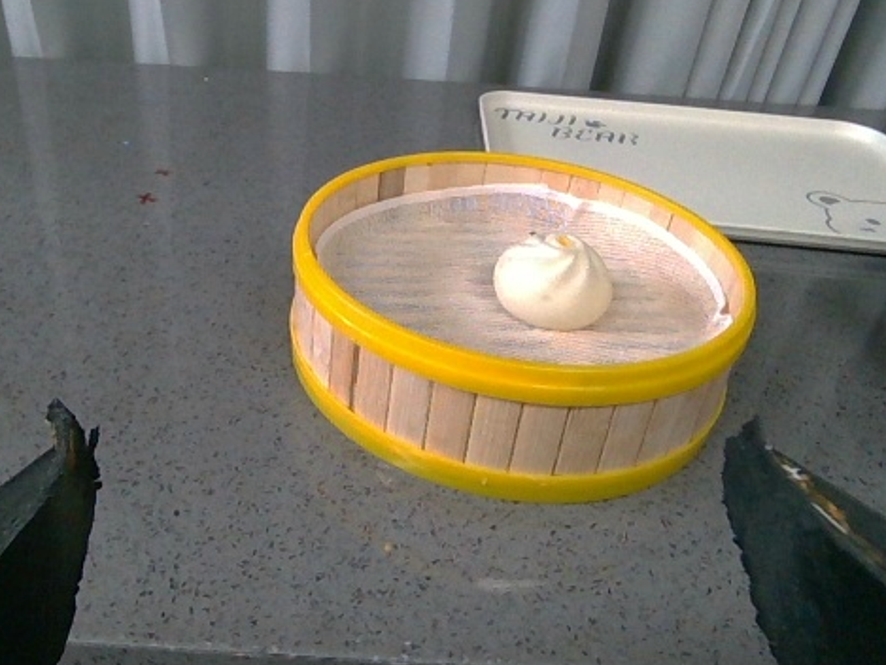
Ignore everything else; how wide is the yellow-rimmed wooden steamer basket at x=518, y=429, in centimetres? 18.2
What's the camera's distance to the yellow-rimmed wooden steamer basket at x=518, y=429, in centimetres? 28.3
